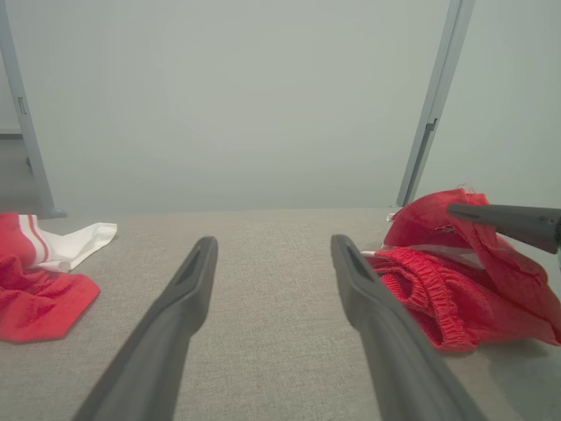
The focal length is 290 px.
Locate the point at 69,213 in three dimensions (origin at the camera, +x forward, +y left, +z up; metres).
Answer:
(0.706, 0.530, -0.006)

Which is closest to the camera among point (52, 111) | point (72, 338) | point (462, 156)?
point (72, 338)

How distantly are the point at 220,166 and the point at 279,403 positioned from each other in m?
0.612

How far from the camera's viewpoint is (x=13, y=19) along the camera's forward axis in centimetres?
52.3

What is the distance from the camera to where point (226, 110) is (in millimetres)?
677

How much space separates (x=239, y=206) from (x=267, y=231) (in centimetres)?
39.9

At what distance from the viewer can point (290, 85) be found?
2.238ft

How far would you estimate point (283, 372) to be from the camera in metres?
0.210

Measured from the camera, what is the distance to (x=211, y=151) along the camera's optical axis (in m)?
0.710

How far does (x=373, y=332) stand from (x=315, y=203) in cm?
76.7

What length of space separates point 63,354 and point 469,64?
970mm

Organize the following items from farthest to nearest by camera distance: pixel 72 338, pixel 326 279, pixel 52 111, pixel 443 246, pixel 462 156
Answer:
pixel 462 156, pixel 52 111, pixel 326 279, pixel 443 246, pixel 72 338

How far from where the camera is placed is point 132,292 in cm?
27.0

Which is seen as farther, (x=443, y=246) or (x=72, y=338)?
(x=443, y=246)

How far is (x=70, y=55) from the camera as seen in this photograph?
22.39 inches

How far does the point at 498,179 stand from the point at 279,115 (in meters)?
0.753

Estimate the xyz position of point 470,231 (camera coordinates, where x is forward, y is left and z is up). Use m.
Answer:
(0.236, -0.158, -0.017)

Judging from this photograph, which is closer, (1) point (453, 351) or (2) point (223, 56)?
(1) point (453, 351)

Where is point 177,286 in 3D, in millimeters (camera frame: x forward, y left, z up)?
(77, 28, -21)

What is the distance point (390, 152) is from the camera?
811 mm

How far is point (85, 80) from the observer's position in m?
0.592

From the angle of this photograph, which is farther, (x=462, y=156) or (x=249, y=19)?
(x=462, y=156)

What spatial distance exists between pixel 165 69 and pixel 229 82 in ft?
0.445
